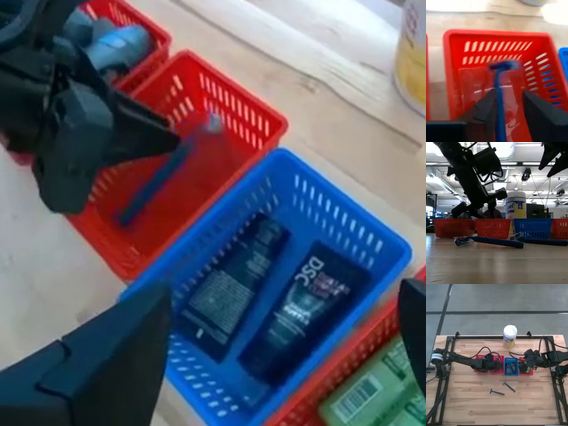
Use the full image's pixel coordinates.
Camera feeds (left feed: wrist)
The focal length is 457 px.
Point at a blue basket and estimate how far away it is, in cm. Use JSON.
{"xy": [368, 231], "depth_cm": 28.3}
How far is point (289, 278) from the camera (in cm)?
31.9
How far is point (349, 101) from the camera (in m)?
0.377
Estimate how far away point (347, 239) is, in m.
0.310
